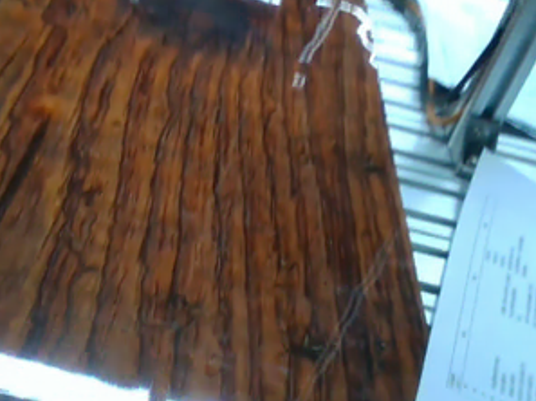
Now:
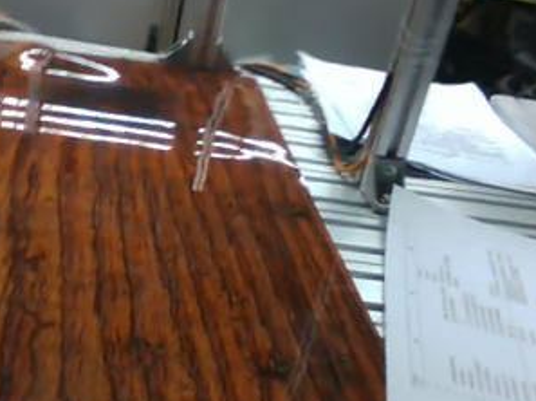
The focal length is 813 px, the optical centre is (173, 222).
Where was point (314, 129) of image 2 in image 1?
[414, 65]
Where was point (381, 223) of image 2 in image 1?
[461, 189]
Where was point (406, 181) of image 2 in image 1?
[500, 141]
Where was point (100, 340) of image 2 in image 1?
[138, 292]
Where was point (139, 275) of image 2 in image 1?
[192, 223]
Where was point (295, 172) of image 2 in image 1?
[380, 117]
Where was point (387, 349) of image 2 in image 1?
[430, 339]
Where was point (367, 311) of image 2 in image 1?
[420, 293]
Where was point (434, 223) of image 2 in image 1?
[518, 196]
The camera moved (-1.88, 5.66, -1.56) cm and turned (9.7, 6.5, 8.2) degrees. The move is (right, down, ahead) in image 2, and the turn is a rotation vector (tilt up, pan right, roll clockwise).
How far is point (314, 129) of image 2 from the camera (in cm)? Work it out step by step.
Same point in image 1: (414, 65)
Lens distortion: small
With the camera's turn undone = (414, 65) rotated by (-9.7, -6.5, -8.2) degrees = (299, 182)
Parallax in y = 182 - 129 = 53 px
Pixels from centre = 182 - 222 = -40 px
Depth = (focal length × move down - pixels from centre × move ahead) / parallax = (813 × 5.66 - (-40) × (-1.56)) / 53 = (4601.58 - 62.4) / 53 = 4539.18 / 53 = 85.6 cm
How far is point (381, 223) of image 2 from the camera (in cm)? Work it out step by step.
Same point in image 1: (461, 189)
Lens distortion: small
With the camera's turn undone = (461, 189) rotated by (-9.7, -6.5, -8.2) degrees = (364, 292)
Parallax in y = 292 - 223 = 69 px
Pixels from centre = 292 - 222 = 70 px
Depth = (focal length × move down - pixels from centre × move ahead) / parallax = (813 × 5.66 - 70 × (-1.56)) / 69 = (4601.58 - (-109.2)) / 69 = 4710.78 / 69 = 68.3 cm
